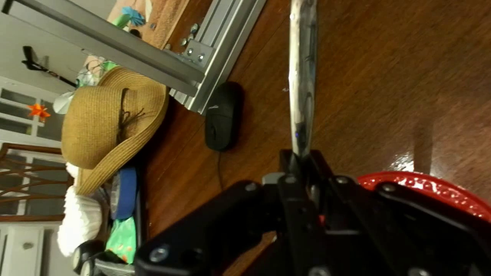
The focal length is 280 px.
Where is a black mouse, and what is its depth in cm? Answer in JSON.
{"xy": [224, 108], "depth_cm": 38.7}
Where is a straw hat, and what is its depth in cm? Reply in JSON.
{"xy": [115, 115], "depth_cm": 50.2}
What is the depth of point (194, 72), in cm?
40.4
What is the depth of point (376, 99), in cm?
27.6
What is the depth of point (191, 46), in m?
0.450
